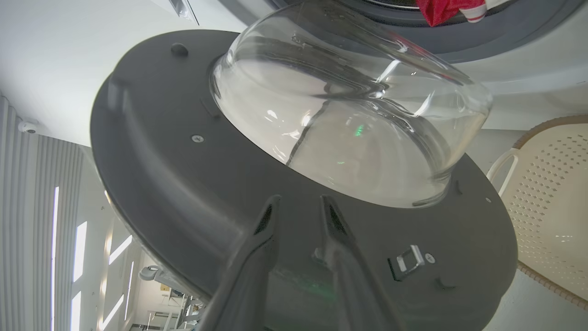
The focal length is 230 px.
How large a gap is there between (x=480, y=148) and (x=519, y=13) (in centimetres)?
43.5

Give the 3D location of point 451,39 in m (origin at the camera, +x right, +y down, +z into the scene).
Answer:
(0.249, -0.196, 0.336)

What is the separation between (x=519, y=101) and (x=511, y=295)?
39.0 cm

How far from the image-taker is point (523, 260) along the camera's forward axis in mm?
323

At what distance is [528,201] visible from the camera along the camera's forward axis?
361 mm

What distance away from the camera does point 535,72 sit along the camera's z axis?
11.28 inches

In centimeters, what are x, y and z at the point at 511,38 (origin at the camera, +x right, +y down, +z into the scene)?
(28.1, -16.2, 26.6)

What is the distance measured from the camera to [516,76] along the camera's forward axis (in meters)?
0.308

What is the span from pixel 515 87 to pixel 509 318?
0.451 meters

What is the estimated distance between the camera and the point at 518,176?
1.177 ft

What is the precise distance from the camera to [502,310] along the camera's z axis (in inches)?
17.29

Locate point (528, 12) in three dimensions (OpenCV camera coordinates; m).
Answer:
(0.287, -0.185, 0.248)

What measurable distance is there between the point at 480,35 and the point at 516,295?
0.504 m

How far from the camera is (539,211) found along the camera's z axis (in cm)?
36.1

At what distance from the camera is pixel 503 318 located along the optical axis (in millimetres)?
432

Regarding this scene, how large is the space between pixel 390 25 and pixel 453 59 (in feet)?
0.395

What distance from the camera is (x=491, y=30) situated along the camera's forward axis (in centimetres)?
29.3
